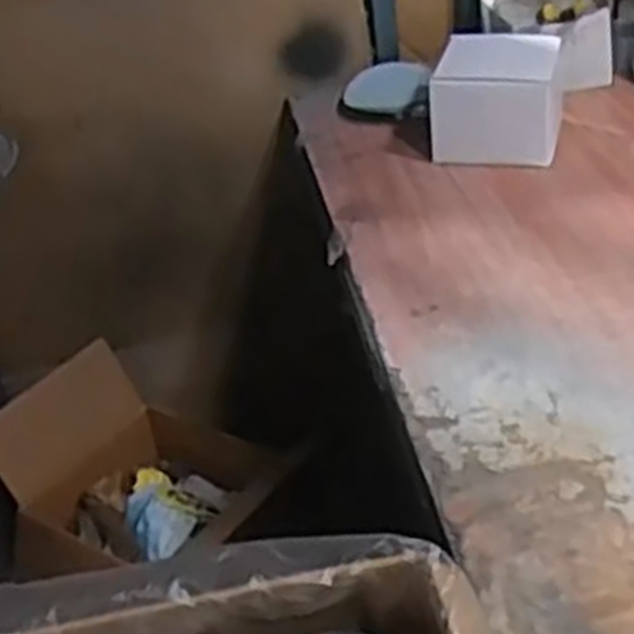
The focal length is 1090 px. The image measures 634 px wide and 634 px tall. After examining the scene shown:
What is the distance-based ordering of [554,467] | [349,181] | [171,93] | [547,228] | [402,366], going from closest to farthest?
[554,467], [402,366], [547,228], [349,181], [171,93]

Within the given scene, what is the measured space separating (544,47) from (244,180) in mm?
478

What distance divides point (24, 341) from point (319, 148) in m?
0.528

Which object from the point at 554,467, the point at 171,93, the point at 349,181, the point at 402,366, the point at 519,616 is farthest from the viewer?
the point at 171,93

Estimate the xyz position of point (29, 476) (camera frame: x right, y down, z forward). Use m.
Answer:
(-0.379, 0.211, 1.470)

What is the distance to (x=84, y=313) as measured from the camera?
1.570m

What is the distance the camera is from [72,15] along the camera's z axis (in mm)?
1410

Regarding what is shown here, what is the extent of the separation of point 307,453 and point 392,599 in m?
0.631

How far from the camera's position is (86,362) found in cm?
153.3

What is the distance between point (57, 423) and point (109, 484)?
10.8cm

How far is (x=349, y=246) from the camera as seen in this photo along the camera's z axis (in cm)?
111.0

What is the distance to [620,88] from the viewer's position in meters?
1.373

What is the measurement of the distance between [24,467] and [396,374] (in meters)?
0.732

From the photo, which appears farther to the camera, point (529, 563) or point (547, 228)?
point (547, 228)

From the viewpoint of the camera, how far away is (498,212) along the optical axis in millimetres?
1154

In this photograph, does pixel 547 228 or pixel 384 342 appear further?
pixel 547 228

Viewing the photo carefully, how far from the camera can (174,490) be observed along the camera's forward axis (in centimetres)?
152.5

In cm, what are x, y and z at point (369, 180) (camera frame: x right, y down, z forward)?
(6.0, -15.7, 125.3)

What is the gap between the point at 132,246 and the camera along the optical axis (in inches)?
61.19

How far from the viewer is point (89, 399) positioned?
5.010ft

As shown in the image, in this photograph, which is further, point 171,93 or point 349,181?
point 171,93

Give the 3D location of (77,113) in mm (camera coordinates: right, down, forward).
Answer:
(-311, -265, 1454)

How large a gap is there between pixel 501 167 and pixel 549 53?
0.470ft
